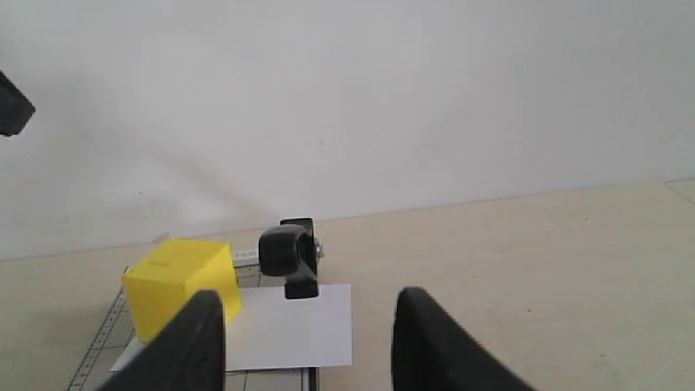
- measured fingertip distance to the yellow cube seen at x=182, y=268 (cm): 34.2
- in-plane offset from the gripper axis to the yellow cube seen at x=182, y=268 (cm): left 9.3 and down 15.2
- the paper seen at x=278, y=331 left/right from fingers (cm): left 2.2
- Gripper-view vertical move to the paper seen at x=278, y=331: down
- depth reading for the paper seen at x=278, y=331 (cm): 45.9
